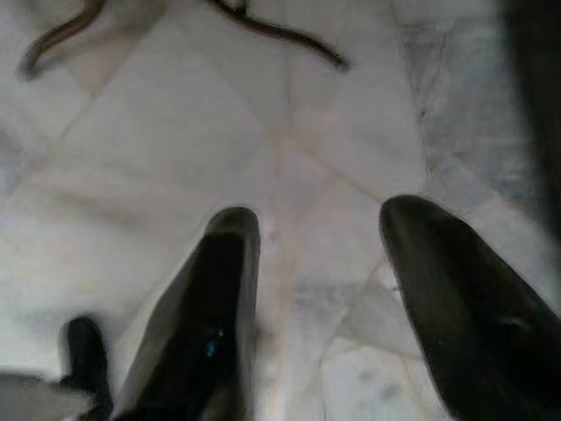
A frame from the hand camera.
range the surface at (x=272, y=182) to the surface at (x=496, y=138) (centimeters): 49.4
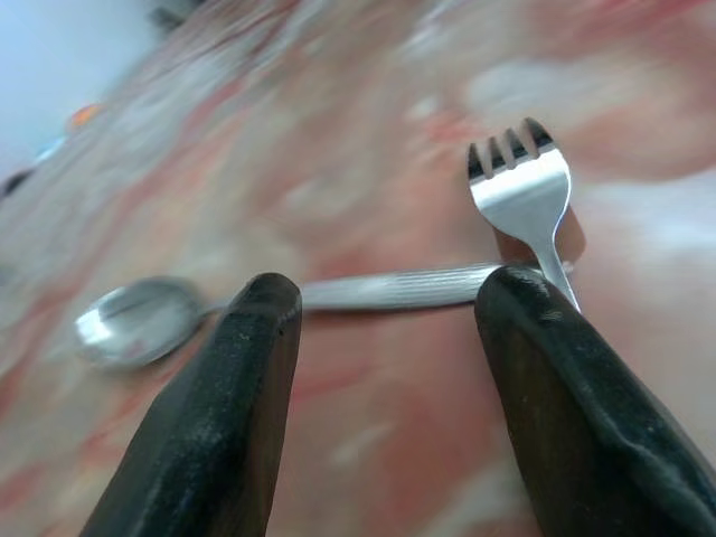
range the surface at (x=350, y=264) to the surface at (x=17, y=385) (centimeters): 21.3
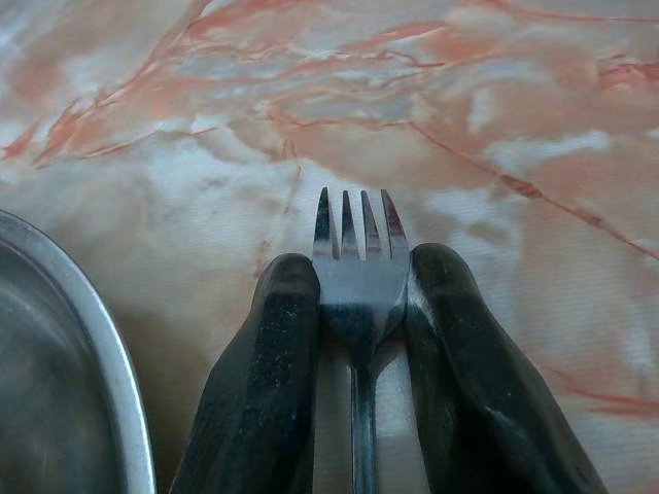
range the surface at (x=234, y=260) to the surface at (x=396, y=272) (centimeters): 5.3
